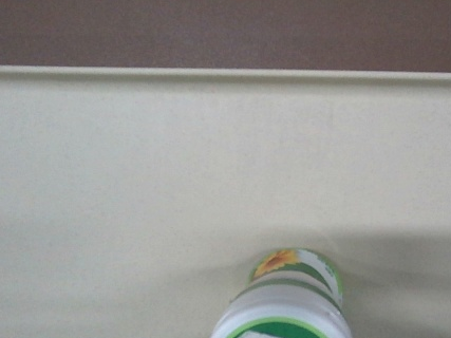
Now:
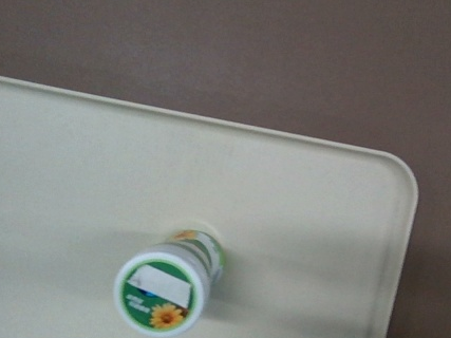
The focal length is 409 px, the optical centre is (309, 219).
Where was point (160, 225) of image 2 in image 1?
[241, 245]
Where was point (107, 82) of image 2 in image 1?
[138, 51]
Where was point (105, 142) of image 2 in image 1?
[147, 137]
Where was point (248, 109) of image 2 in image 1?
[346, 51]
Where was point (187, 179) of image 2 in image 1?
[271, 170]
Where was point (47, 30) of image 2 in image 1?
out of view
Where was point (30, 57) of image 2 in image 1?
[29, 36]
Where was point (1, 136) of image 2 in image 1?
[7, 154]
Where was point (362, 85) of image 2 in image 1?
out of view
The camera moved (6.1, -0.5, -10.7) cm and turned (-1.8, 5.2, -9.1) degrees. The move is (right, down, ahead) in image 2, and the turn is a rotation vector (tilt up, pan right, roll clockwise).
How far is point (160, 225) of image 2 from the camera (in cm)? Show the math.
Match in image 1: (241, 245)
Lens distortion: small
Corrected for the turn = (241, 245) rotated by (1.8, -5.2, 9.1) degrees = (200, 218)
Parallax in x = 200 - 160 = 40 px
Pixels from centre = 200 - 309 = -109 px
Depth = (focal length · move right - pixels from centre · move ahead) / parallax = (409 · 6.1 - (-109) · (-10.7)) / 40 = (2494.9 - 1166.3) / 40 = 1328.6 / 40 = 33.2 cm
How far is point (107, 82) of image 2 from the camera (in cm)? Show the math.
Match in image 1: (138, 51)
Lens distortion: small
Corrected for the turn = (138, 51) rotated by (1.8, -5.2, 9.1) degrees = (122, -1)
Parallax in y = -1 - 82 = -83 px
Pixels from centre = -1 - 219 = -220 px
Depth = (focal length · move down - pixels from centre · move ahead) / parallax = (409 · (-0.5) - (-220) · (-10.7)) / (-83) = (-204.5 - 2354) / (-83) = -2558.5 / (-83) = 30.8 cm
